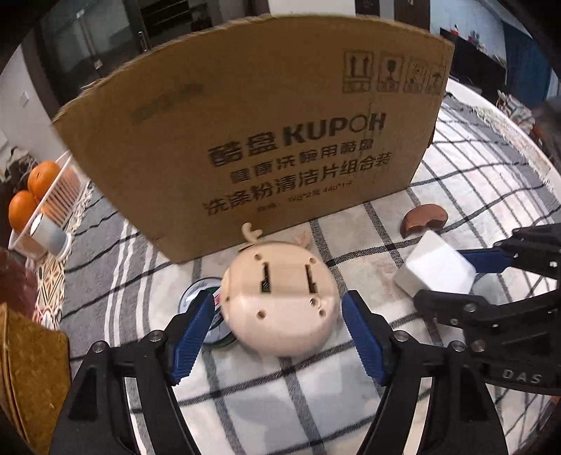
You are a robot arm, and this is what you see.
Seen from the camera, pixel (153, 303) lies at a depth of 155mm.
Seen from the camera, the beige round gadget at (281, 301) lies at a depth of 107mm.
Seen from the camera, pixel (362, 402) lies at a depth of 100mm.
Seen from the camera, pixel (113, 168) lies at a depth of 78mm.
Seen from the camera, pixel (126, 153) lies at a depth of 76mm.
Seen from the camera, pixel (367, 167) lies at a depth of 138mm.
